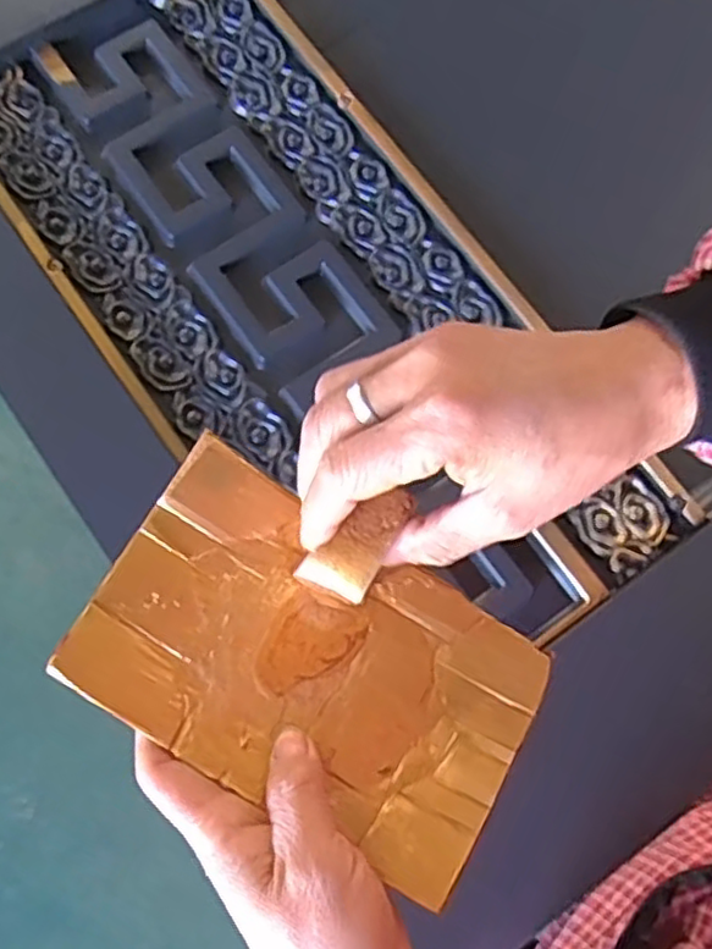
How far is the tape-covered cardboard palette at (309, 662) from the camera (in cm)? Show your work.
Opposite edges: (121, 552), (500, 788)
Physical size ~ 17.1 cm
Size in the image = sqrt((500 - 121)**2 + (788 - 552)**2) = 446 px
Focal length ~ 780 px
Distance from the camera = focal length * physical size / size in the image = 780 * 17.1 / 446 = 29.9 cm
